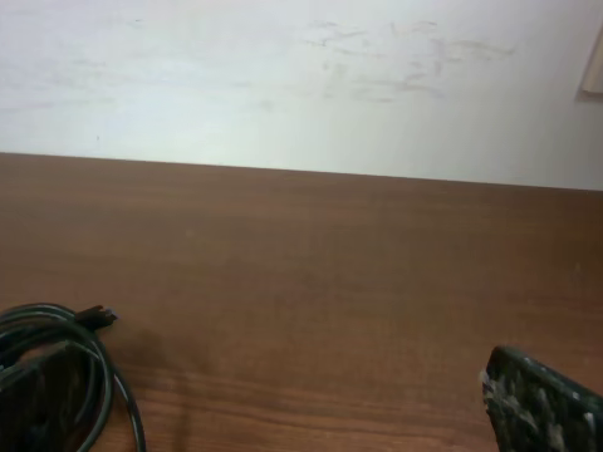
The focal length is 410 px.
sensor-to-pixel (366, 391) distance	29.3 cm
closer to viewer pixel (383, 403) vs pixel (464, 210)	pixel (383, 403)
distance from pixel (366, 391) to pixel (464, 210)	33.0 cm
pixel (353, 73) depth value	55.1 cm
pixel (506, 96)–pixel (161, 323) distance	51.5 cm
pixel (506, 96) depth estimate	55.3 cm
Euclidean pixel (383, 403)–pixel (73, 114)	58.9 cm
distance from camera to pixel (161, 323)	33.7 cm
